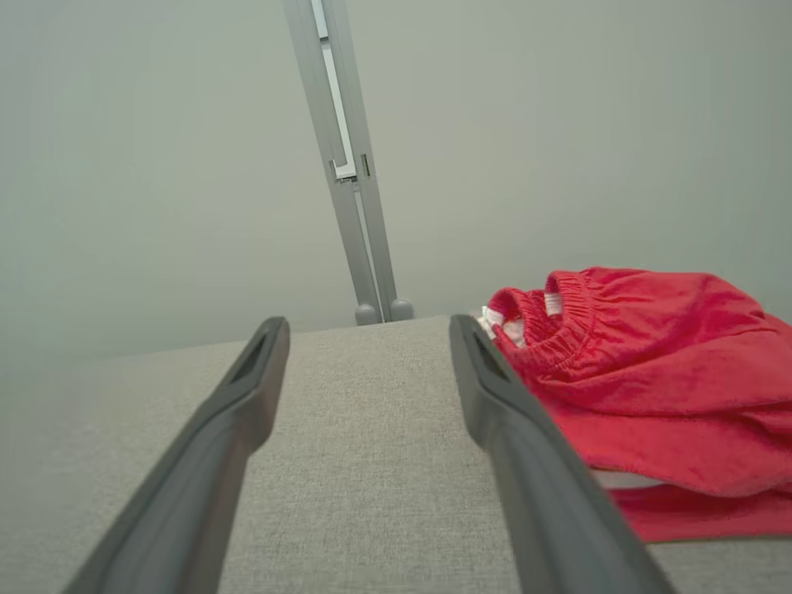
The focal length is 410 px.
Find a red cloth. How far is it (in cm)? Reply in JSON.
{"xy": [697, 398], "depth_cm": 19.4}
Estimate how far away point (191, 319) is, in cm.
80.3
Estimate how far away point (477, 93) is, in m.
0.565
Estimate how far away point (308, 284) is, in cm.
74.0
